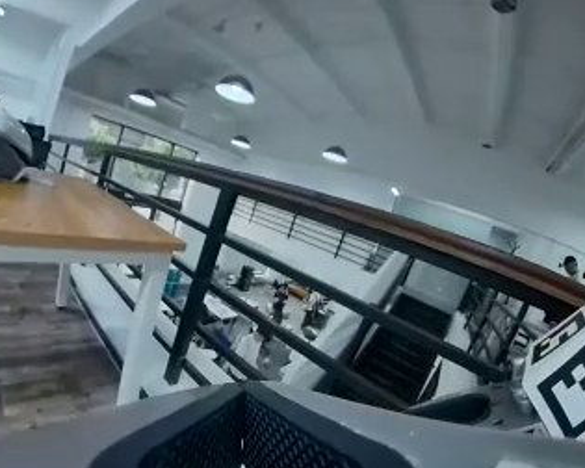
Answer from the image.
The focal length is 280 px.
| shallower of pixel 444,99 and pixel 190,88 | Pixel 444,99 |
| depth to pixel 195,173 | 1.0 m |
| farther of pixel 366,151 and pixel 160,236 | Pixel 366,151 |
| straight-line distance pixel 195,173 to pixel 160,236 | 0.4 m |
